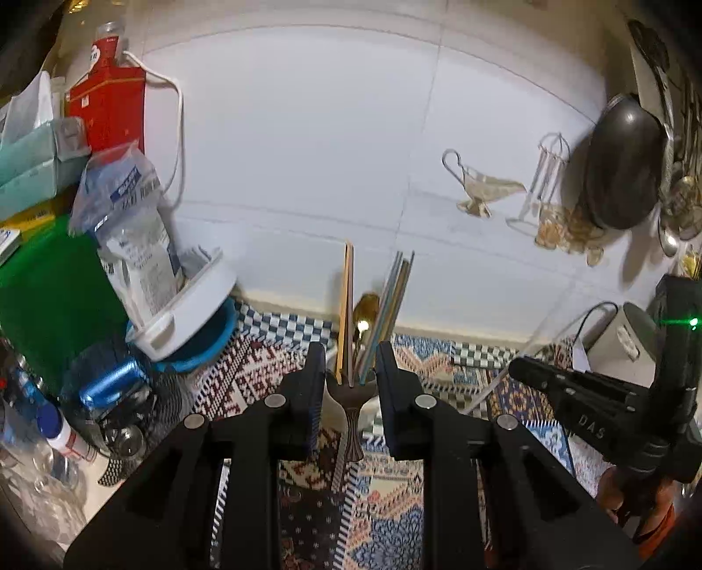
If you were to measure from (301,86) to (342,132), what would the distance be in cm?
8.2

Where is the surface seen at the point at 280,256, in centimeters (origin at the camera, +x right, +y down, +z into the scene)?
(-11.1, -4.1, 40.9)

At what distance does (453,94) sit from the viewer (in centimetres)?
25.1

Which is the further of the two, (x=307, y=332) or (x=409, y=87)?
(x=307, y=332)

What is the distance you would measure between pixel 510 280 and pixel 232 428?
45.1 cm

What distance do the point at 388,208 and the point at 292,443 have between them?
328 mm

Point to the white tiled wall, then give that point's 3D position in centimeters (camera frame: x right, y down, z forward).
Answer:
[307,154], at (-5.7, -16.5, 31.5)

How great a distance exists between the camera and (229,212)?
0.370 m

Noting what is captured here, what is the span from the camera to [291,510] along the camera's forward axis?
0.223 meters

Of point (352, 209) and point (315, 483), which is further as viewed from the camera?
point (352, 209)

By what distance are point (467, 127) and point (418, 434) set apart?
33.8 centimetres

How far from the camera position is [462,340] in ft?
1.519

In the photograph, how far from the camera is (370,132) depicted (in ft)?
0.962

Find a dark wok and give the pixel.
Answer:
[623, 162]

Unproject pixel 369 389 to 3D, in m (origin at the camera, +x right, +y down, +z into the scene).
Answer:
(0.008, 0.050, 0.120)

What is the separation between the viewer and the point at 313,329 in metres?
0.451

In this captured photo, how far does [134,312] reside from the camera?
0.772ft

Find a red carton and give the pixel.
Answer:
[108, 109]

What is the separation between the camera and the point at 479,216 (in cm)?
34.2

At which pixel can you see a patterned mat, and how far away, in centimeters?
(271,372), 38.2 centimeters

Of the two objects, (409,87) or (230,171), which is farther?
(230,171)
